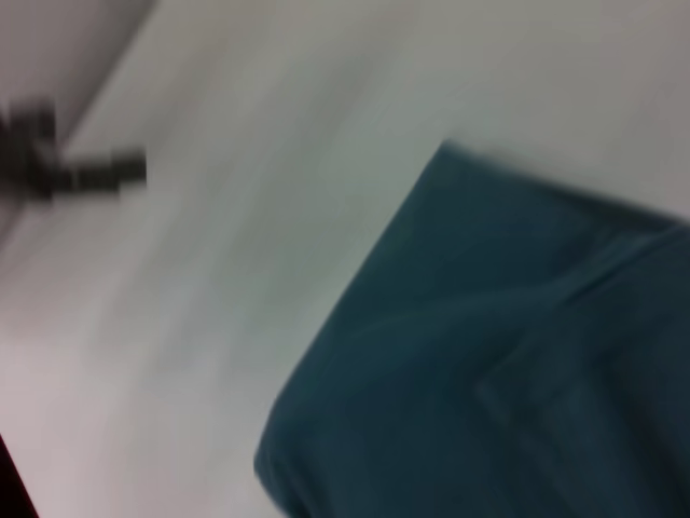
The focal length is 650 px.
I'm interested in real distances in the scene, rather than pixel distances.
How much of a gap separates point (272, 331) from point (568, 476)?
212 mm

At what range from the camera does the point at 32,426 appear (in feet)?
1.782

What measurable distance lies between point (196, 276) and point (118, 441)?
0.428 ft

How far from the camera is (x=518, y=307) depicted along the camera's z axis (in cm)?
31.5

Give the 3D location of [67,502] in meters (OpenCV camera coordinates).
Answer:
(-0.207, 0.175, 0.480)

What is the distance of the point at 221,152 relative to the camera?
21.21 inches

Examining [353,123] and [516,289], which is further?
[353,123]

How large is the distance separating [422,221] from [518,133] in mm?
73

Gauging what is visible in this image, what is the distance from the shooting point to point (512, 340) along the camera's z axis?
1.020 feet

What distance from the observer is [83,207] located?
63.9 centimetres

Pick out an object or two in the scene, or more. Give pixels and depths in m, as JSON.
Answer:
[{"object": "shirt", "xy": [507, 368], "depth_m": 0.309}]

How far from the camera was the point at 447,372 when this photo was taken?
32.5cm

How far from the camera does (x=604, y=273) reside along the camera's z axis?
0.305 metres

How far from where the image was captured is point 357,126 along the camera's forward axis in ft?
1.488

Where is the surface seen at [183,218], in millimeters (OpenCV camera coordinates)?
(-137, -36, 534)

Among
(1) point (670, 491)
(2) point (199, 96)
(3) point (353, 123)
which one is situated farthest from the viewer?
(2) point (199, 96)

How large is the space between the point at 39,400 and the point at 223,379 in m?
0.214

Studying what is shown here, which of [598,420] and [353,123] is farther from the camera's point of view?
[353,123]
